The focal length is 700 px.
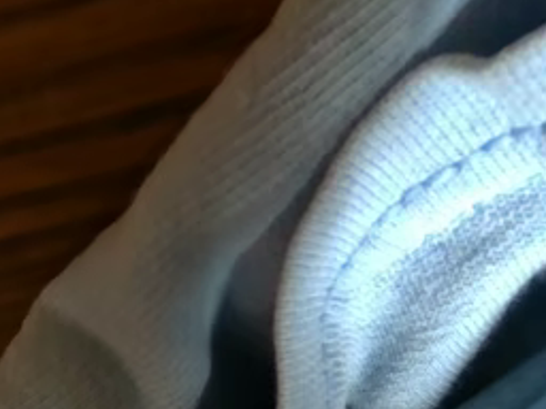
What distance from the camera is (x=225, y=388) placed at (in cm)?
7.9

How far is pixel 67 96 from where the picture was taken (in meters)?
0.065

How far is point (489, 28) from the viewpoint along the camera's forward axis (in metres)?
0.065

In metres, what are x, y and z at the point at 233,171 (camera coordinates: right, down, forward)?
(-0.004, -0.003, 0.066)

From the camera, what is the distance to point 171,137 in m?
0.070

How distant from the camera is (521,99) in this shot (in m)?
0.065

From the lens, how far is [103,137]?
6.8cm

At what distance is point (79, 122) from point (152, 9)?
0.013m

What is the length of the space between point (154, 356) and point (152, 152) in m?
0.022

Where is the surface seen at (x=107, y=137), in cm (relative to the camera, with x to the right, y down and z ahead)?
(-1.6, -0.6, 6.8)

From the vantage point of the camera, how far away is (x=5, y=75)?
63mm

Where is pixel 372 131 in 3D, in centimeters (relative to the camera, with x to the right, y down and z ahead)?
(0.9, -0.7, 6.5)

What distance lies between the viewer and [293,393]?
73mm

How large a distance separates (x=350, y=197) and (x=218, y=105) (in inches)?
0.60

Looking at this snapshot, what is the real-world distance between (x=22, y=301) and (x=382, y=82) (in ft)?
0.150

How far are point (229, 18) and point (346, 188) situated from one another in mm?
19

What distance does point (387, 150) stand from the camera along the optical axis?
66mm
